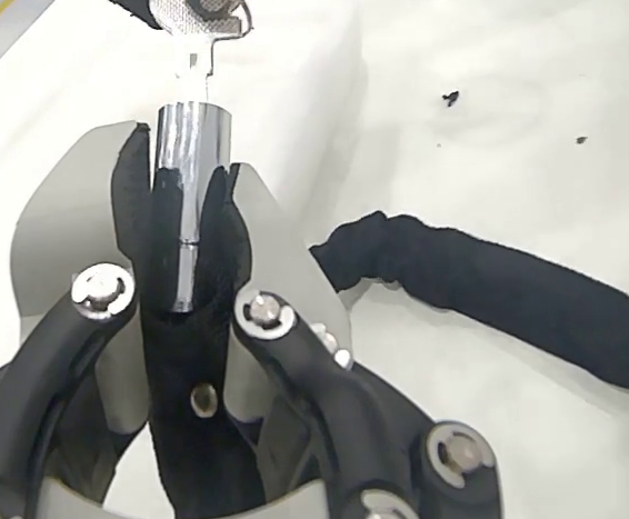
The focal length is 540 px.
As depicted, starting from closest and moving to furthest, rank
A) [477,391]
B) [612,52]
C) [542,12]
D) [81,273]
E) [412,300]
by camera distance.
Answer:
[81,273]
[477,391]
[412,300]
[612,52]
[542,12]

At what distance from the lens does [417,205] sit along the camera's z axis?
29.3cm

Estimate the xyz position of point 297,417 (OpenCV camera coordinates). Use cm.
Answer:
(-0.3, 2.3, 8.5)

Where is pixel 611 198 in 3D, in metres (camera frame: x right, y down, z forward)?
(0.141, -0.030, 0.286)

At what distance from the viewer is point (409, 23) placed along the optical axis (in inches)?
16.35

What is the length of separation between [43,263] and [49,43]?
0.485m

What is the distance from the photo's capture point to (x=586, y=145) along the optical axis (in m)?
0.311

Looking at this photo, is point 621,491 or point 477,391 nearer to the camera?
point 621,491

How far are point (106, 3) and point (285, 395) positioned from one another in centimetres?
55.6

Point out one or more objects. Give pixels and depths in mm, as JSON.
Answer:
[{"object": "chrome lock cylinder", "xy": [192, 137], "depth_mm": 116}, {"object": "silver key", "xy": [192, 9], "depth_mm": 121}]

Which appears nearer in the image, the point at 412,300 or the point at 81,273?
the point at 81,273

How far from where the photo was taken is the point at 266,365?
8.7 cm

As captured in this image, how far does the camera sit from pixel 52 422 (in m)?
0.072

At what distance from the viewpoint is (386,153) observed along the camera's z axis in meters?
0.322

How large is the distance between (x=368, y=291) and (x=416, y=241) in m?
0.031

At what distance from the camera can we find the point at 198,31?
12.2 cm

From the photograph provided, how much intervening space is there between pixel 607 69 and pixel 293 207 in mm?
225

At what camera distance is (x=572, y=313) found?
0.754 ft
